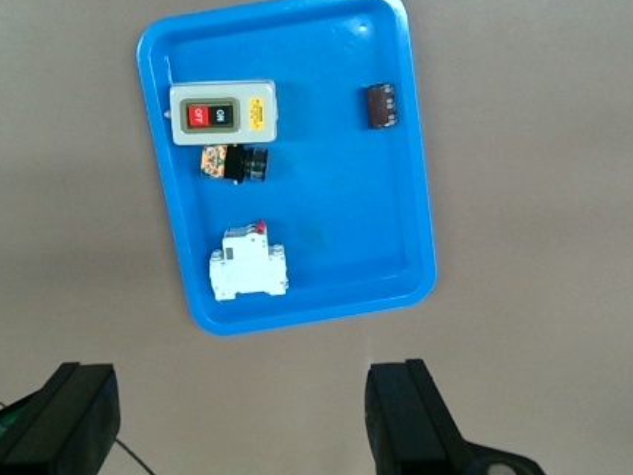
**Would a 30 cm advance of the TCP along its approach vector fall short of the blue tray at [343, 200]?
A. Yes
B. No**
A

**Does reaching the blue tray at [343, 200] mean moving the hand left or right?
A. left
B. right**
B

